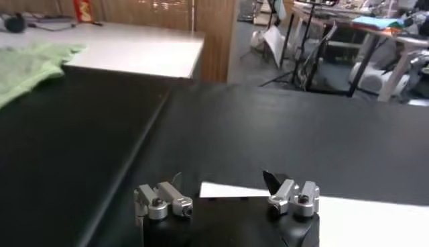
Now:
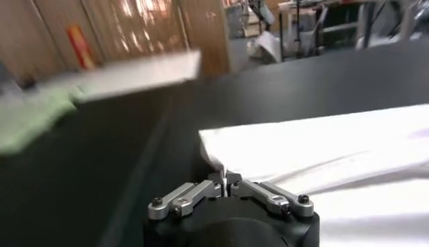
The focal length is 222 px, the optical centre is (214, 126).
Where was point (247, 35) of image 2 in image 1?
[255, 22]
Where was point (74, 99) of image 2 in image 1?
[64, 62]
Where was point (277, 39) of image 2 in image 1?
[283, 37]
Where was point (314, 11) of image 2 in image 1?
[324, 25]
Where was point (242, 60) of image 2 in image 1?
[243, 47]
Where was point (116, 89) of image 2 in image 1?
[110, 63]
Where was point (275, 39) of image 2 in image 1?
[280, 37]
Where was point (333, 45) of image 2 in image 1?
[332, 60]
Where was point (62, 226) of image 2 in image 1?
[35, 221]
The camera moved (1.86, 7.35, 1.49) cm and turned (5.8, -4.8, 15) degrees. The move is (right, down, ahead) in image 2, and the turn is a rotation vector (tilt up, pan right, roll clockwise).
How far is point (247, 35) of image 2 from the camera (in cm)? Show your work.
In image 1: (255, 22)
Lens distortion: small
With the camera's turn undone = (255, 22) rotated by (-5.8, 4.8, -15) degrees = (247, 38)
Parallax in y = 38 - 35 = 3 px, too small to triangulate
Estimated depth: about 546.1 cm
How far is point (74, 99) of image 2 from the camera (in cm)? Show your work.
In image 1: (64, 62)
Lens distortion: small
With the camera's turn undone = (64, 62) rotated by (-5.8, 4.8, -15) degrees = (84, 124)
Parallax in y = 124 - 99 = 25 px
Pixels from centre = 124 - 126 = -2 px
Depth = (focal length * move down - pixels from centre * move ahead) / parallax = (222 * 7.35 - (-2) * 1.49) / 25 = (1631.7 - (-2.98)) / 25 = 1634.68 / 25 = 65.4 cm
